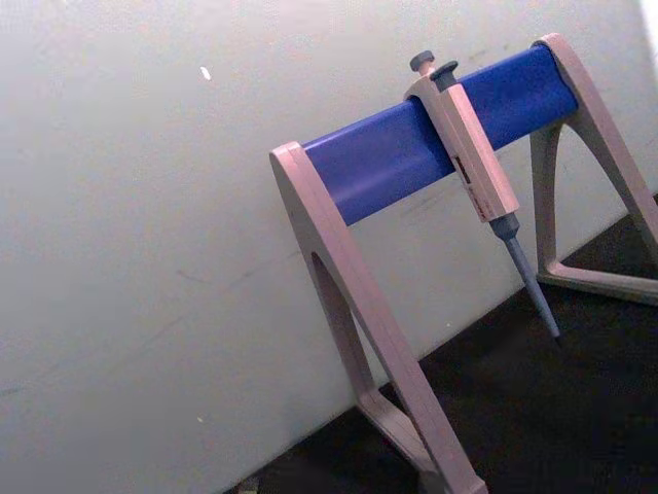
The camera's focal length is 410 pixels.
Can you estimate how far the point at (33, 133) is from the point at (373, 420), in centimetres? Round it.

Looks like 42 centimeters.

Camera-to-point at (373, 420) range, in centimetres? Round it.

Approximately 41 centimeters.

Would the point at (454, 217) be farther from the viewpoint than the point at (38, 349)? Answer yes or no.

Yes

Kindly provide the distance between the point at (454, 217) and the point at (103, 255). Use centimetres. Round it.

Roughly 40 centimeters in a straight line.

Estimate depth: the point at (33, 133). Use centimetres. Round it.

Close to 36 centimeters.

